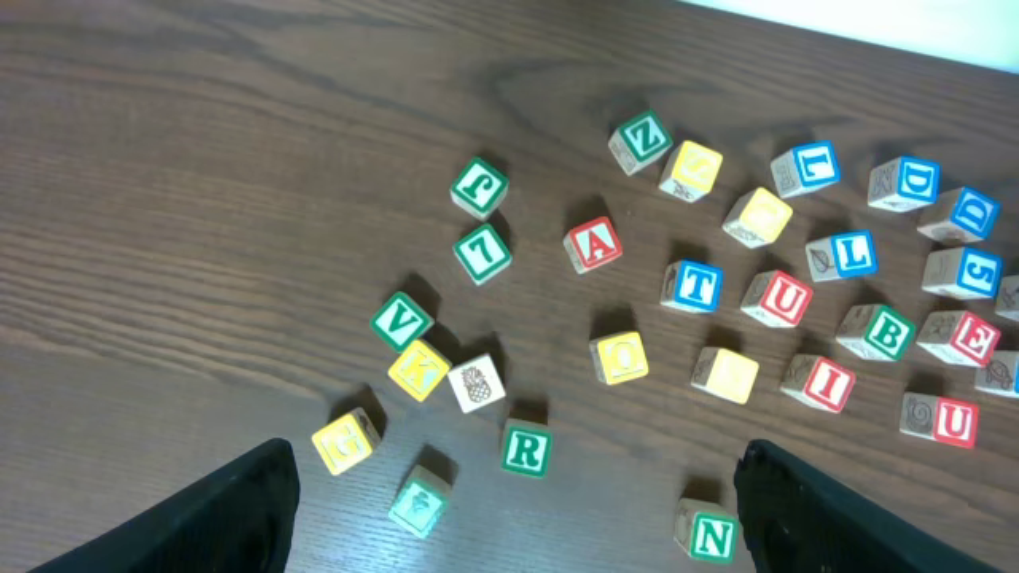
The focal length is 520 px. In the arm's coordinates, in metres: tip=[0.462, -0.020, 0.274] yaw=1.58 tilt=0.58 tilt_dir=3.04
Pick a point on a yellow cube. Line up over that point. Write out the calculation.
Yellow cube: pixel (419, 368)
Going straight down, the gripper lands at: (483, 382)
Error right in the picture ≈ -0.042 m
Error up in the picture ≈ 0.008 m
Picture right, in the arm's axes = (cos(yaw), sin(yaw)) = (cos(1.58), sin(1.58)) = (-0.009, 1.000)
Picture up, in the arm's axes = (-sin(yaw), cos(yaw)) = (-1.000, -0.009)
Move = error right × picture right + error up × picture up = -0.042 × (-0.009, 1.000) + 0.008 × (-1.000, -0.009) = (-0.008, -0.042) m
New position = tip + move = (0.462, -0.020) + (-0.008, -0.042) = (0.454, -0.062) m
Length of the move = √((-0.008)² + (-0.042)²) = 0.043 m
Lined up before the move (within 0.02 m)? 0.043 ≥ 0.02, so no
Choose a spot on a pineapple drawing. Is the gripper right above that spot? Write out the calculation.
Pineapple drawing: pixel (480, 390)
Going straight down, the gripper lands at: (483, 382)
Error right in the picture ≈ -0.002 m
Error up in the picture ≈ -0.006 m
Picture right, in the arm's axes = (cos(yaw), sin(yaw)) = (cos(1.58), sin(1.58)) = (-0.009, 1.000)
Picture up, in the arm's axes = (-sin(yaw), cos(yaw)) = (-1.000, -0.009)
Move = error right × picture right + error up × picture up = -0.002 × (-0.009, 1.000) + (-0.006) × (-1.000, -0.009) = (0.006, -0.002) m
New position = tip + move = (0.462, -0.020) + (0.006, -0.002) = (0.468, -0.022) m
Length of the move = √(0.006² + (-0.002)²) = 0.006 m
Lined up (within 0.02 m)? 0.006 < 0.02, so yes
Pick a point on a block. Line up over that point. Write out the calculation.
Block: pixel (876, 333)
Going straight down, the gripper lands at: (483, 382)
Error right in the picture ≈ 0.273 m
Error up in the picture ≈ 0.035 m
Picture right, in the arm's axes = (cos(yaw), sin(yaw)) = (cos(1.58), sin(1.58)) = (-0.009, 1.000)
Picture up, in the arm's axes = (-sin(yaw), cos(yaw)) = (-1.000, -0.009)
Move = error right × picture right + error up × picture up = 0.273 × (-0.009, 1.000) + 0.035 × (-1.000, -0.009) = (-0.037, 0.273) m
New position = tip + move = (0.462, -0.020) + (-0.037, 0.273) = (0.425, 0.253) m
Length of the move = √((-0.037)² + 0.273²) = 0.275 m
Lined up before the move (within 0.02 m)? 0.275 ≥ 0.02, so no
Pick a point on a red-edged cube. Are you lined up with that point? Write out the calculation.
Red-edged cube: pixel (593, 244)
Going straight down, the gripper lands at: (483, 382)
Error right in the picture ≈ 0.073 m
Error up in the picture ≈ 0.093 m
Picture right, in the arm's axes = (cos(yaw), sin(yaw)) = (cos(1.58), sin(1.58)) = (-0.009, 1.000)
Picture up, in the arm's axes = (-sin(yaw), cos(yaw)) = (-1.000, -0.009)
Move = error right × picture right + error up × picture up = 0.073 × (-0.009, 1.000) + 0.093 × (-1.000, -0.009) = (-0.094, 0.072) m
New position = tip + move = (0.462, -0.020) + (-0.094, 0.072) = (0.368, 0.052) m
Length of the move = √((-0.094)² + 0.072²) = 0.118 m
Lined up (within 0.02 m)? 0.118 ≥ 0.02, so no
